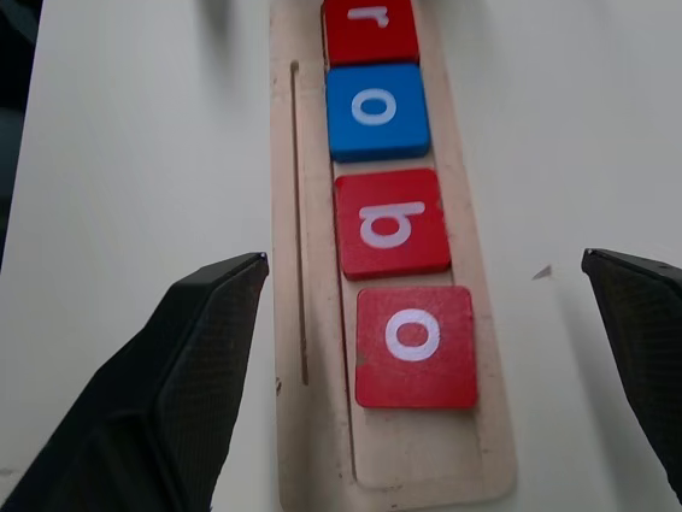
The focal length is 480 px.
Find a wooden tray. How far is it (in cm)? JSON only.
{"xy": [354, 458], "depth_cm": 11.6}
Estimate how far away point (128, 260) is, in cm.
13.5
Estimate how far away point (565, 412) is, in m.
0.124
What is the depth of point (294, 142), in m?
0.142
